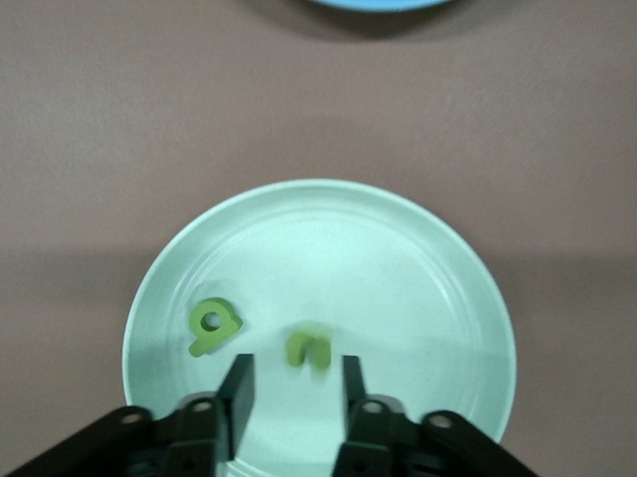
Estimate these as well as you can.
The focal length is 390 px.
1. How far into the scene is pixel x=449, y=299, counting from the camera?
Around 20.2 cm
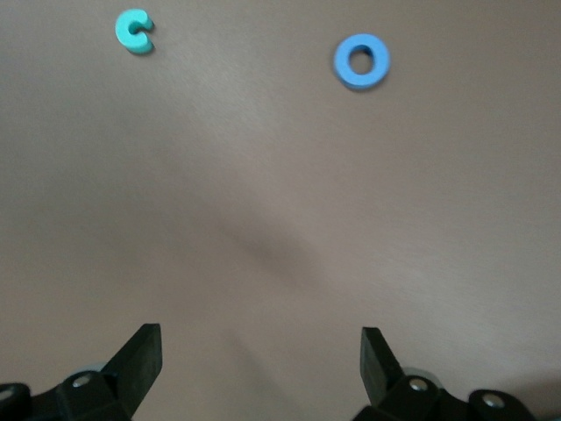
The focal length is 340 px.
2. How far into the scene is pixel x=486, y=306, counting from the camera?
Around 21.7 cm
